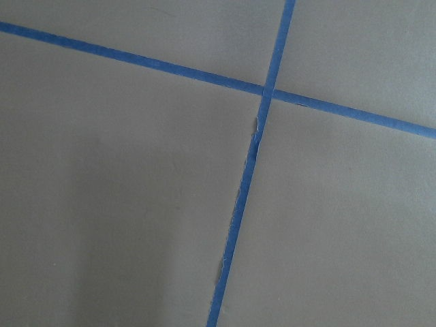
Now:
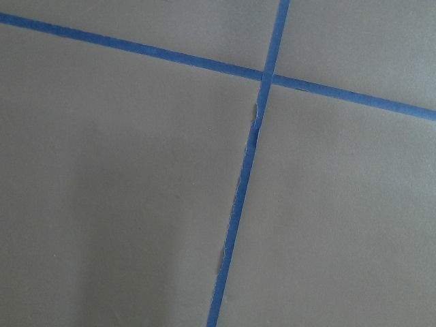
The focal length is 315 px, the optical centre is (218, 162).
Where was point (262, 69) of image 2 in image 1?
[263, 84]
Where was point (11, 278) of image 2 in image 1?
[10, 286]
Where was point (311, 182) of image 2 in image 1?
[309, 196]
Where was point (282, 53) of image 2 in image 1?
[283, 69]
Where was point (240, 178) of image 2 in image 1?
[239, 190]
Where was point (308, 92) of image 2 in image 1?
[307, 108]
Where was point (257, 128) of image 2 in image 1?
[257, 141]
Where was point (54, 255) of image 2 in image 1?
[54, 264]
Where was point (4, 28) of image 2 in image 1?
[9, 38]
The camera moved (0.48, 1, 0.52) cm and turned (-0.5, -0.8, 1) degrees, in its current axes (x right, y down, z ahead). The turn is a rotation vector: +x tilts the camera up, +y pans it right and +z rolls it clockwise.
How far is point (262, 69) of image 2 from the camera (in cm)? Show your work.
Match in image 1: (263, 84)
Lens distortion: small
Without the rotation = (263, 84) rotated by (0.5, 0.8, -1) degrees = (266, 80)
Disparity in y = 80 - 69 = 11 px
Pixels from centre = 80 - 162 = -82 px
Depth = (focal length * move down - pixels from centre * move ahead) / disparity = (315 * 1 - (-82) * 0.52) / 11 = (315 - (-42.64)) / 11 = 357.64 / 11 = 32.5 cm
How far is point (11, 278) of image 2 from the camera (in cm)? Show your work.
Match in image 1: (10, 286)
Lens distortion: small
Without the rotation = (10, 286) rotated by (0.5, 0.8, -1) degrees = (19, 285)
Disparity in x = 19 - 11 = 8 px, too small to triangulate
Depth ~ 32.0 cm
